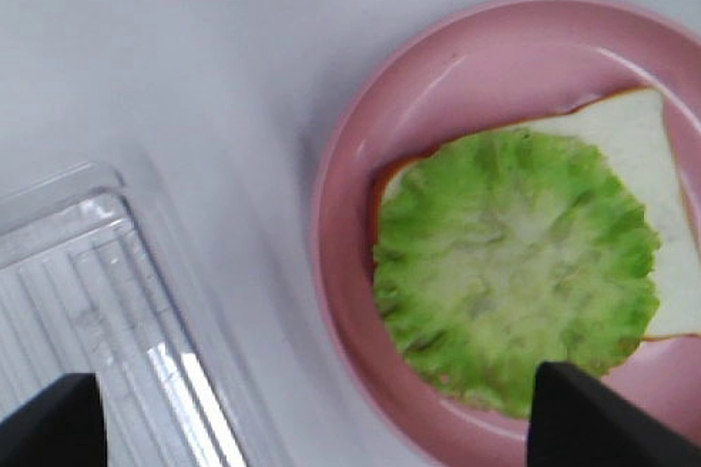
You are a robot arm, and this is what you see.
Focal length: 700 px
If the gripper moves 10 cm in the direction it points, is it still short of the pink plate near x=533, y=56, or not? Yes
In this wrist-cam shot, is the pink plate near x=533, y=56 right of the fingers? Yes
